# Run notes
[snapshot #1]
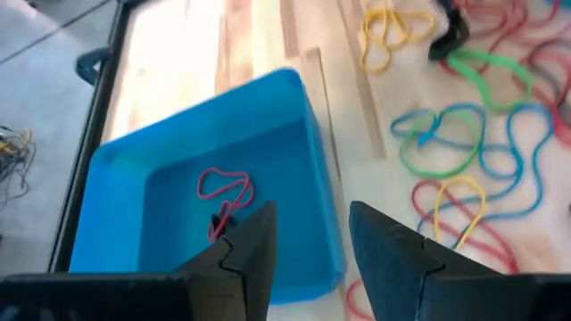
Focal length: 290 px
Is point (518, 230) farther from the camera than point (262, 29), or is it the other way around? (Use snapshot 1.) Point (262, 29)
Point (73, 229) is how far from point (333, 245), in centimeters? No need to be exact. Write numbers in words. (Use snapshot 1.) Thirty-seven centimetres
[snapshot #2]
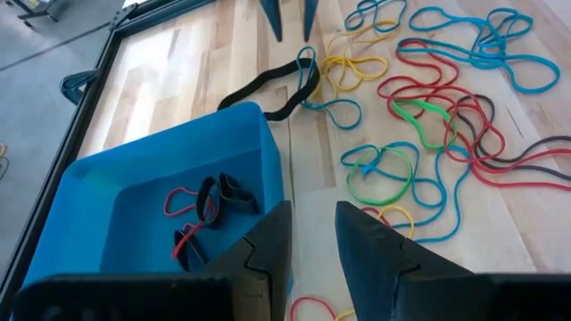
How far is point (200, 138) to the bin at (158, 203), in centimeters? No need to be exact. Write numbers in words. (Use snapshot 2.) Ten centimetres
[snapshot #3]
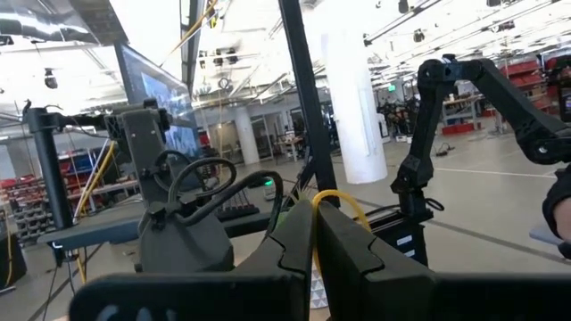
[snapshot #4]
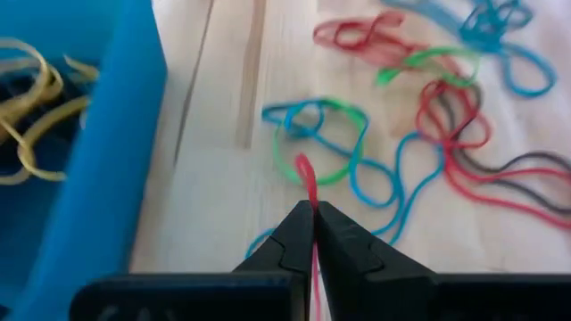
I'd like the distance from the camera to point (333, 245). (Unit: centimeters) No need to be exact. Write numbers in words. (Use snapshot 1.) Nineteen centimetres
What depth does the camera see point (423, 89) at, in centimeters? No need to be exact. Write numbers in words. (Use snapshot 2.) Thirty centimetres
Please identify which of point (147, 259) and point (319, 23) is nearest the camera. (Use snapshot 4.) Point (147, 259)
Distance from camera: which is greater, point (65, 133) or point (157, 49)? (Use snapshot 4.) Point (157, 49)
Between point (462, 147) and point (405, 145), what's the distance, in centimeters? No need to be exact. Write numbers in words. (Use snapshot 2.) Five centimetres
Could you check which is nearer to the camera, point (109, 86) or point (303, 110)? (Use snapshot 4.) Point (109, 86)
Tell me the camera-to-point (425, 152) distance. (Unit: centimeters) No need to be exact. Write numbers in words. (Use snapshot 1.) Twenty-four centimetres
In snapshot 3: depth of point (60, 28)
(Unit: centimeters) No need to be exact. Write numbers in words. Three hundred twenty centimetres
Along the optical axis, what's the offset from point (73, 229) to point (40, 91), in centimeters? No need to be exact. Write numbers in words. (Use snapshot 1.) Two hundred thirty-three centimetres
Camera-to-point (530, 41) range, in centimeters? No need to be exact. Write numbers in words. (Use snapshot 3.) Five hundred twelve centimetres
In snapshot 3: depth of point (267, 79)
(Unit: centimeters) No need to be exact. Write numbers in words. Five hundred fifteen centimetres
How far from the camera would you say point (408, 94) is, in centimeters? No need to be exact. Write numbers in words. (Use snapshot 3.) Five hundred thirty-seven centimetres
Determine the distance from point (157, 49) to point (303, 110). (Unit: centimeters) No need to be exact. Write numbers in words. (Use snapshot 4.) Ten centimetres
